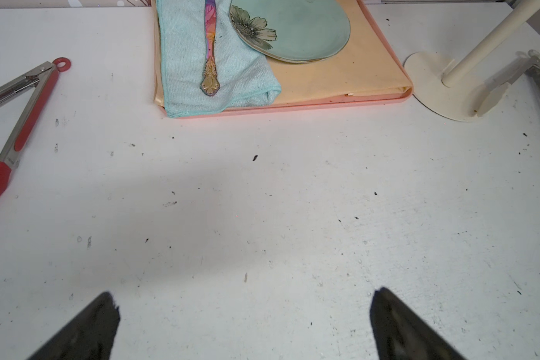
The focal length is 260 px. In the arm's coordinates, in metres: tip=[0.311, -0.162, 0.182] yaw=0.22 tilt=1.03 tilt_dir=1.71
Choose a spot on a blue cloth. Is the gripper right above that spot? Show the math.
Blue cloth: at (250, 86)
Spot straight below the gripper: (216, 318)
Gap right in the image ~ 0.030 m
Gap up in the image ~ 0.233 m
Image right, in the arm's axes = (cos(yaw), sin(yaw)) = (cos(0.22), sin(0.22)) = (0.976, 0.218)
Image up, in the arm's axes = (-sin(yaw), cos(yaw)) = (-0.218, 0.976)
Move = gap right * image right + gap up * image up = 0.030 * (0.976, 0.218) + 0.233 * (-0.218, 0.976) = (-0.022, 0.234) m
New position = tip + move = (0.311, -0.162) + (-0.022, 0.234) = (0.289, 0.072) m
Length of the move = sqrt((-0.022)**2 + 0.234**2) = 0.235 m
Lined up (within 0.02 m)? 0.235 >= 0.02, so no
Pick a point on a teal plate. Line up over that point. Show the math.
Teal plate: at (288, 20)
Spot straight below the gripper: (216, 318)
Gap right in the image ~ 0.103 m
Gap up in the image ~ 0.407 m
Image right, in the arm's axes = (cos(yaw), sin(yaw)) = (cos(0.22), sin(0.22)) = (0.976, 0.218)
Image up, in the arm's axes = (-sin(yaw), cos(yaw)) = (-0.218, 0.976)
Move = gap right * image right + gap up * image up = 0.103 * (0.976, 0.218) + 0.407 * (-0.218, 0.976) = (0.012, 0.420) m
New position = tip + move = (0.311, -0.162) + (0.012, 0.420) = (0.323, 0.258) m
Length of the move = sqrt(0.012**2 + 0.420**2) = 0.420 m
Lined up already (within 0.02 m)? 0.420 >= 0.02, so no
